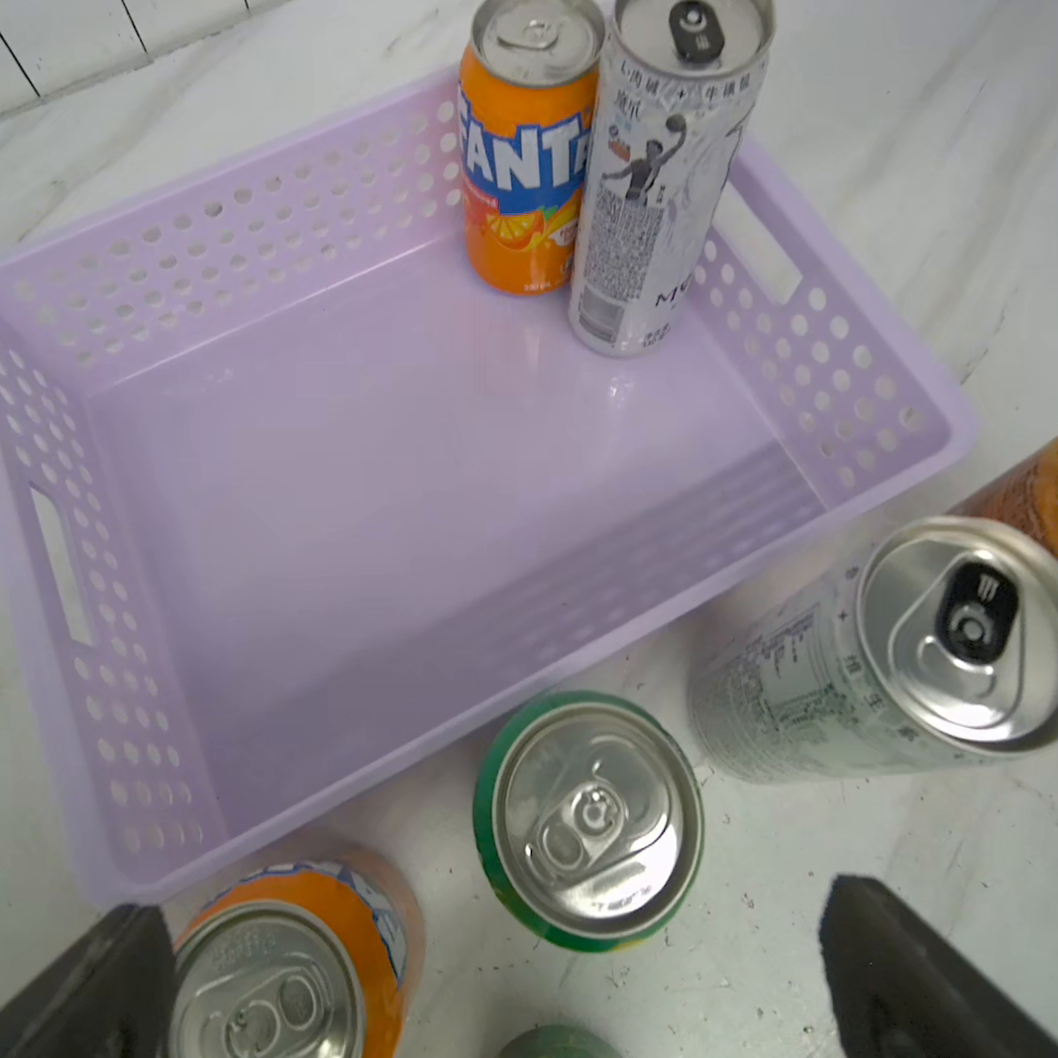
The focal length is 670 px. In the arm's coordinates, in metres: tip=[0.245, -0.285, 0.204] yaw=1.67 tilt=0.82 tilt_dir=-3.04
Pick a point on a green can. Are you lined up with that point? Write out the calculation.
Green can: at (587, 827)
Spot straight below the gripper: (460, 850)
Offset right in the image ≈ 0.032 m
Offset up in the image ≈ 0.011 m
Image right, in the arm's axes = (cos(yaw), sin(yaw)) = (cos(1.67), sin(1.67)) = (-0.099, 0.995)
Image up, in the arm's axes = (-sin(yaw), cos(yaw)) = (-0.995, -0.099)
Move = offset right × image right + offset up × image up = 0.032 × (-0.099, 0.995) + 0.011 × (-0.995, -0.099) = (-0.014, 0.031) m
Goal = tip + move = (0.245, -0.285) + (-0.014, 0.031) = (0.231, -0.254) m
Length of the move = √((-0.014)² + 0.031²) = 0.034 m
Lined up (within 0.02 m)? 0.034 ≥ 0.02, so no
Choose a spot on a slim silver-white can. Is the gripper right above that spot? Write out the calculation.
Slim silver-white can: at (656, 187)
Spot straight below the gripper: (460, 850)
Offset right in the image ≈ 0.074 m
Offset up in the image ≈ 0.217 m
Image right, in the arm's axes = (cos(yaw), sin(yaw)) = (cos(1.67), sin(1.67)) = (-0.099, 0.995)
Image up, in the arm's axes = (-sin(yaw), cos(yaw)) = (-0.995, -0.099)
Move = offset right × image right + offset up × image up = 0.074 × (-0.099, 0.995) + 0.217 × (-0.995, -0.099) = (-0.223, 0.052) m
Goal = tip + move = (0.245, -0.285) + (-0.223, 0.052) = (0.022, -0.233) m
Length of the move = √((-0.223)² + 0.052²) = 0.229 m
Lined up (within 0.02 m)? 0.229 ≥ 0.02, so no
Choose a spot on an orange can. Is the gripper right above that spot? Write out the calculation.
Orange can: at (522, 158)
Spot straight below the gripper: (460, 850)
Offset right in the image ≈ 0.028 m
Offset up in the image ≈ 0.251 m
Image right, in the arm's axes = (cos(yaw), sin(yaw)) = (cos(1.67), sin(1.67)) = (-0.099, 0.995)
Image up, in the arm's axes = (-sin(yaw), cos(yaw)) = (-0.995, -0.099)
Move = offset right × image right + offset up × image up = 0.028 × (-0.099, 0.995) + 0.251 × (-0.995, -0.099) = (-0.253, 0.003) m
Goal = tip + move = (0.245, -0.285) + (-0.253, 0.003) = (-0.008, -0.282) m
Length of the move = √((-0.253)² + 0.003²) = 0.253 m
Lined up (within 0.02 m)? 0.253 ≥ 0.02, so no
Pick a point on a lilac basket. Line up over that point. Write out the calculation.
Lilac basket: at (49, 437)
Spot straight below the gripper: (460, 850)
Offset right in the image ≈ -0.178 m
Offset up in the image ≈ 0.158 m
Image right, in the arm's axes = (cos(yaw), sin(yaw)) = (cos(1.67), sin(1.67)) = (-0.099, 0.995)
Image up, in the arm's axes = (-sin(yaw), cos(yaw)) = (-0.995, -0.099)
Move = offset right × image right + offset up × image up = -0.178 × (-0.099, 0.995) + 0.158 × (-0.995, -0.099) = (-0.140, -0.193) m
Goal = tip + move = (0.245, -0.285) + (-0.140, -0.193) = (0.105, -0.478) m
Length of the move = √((-0.140)² + (-0.193)²) = 0.238 m
Already lined up (within 0.02 m)? 0.238 ≥ 0.02, so no
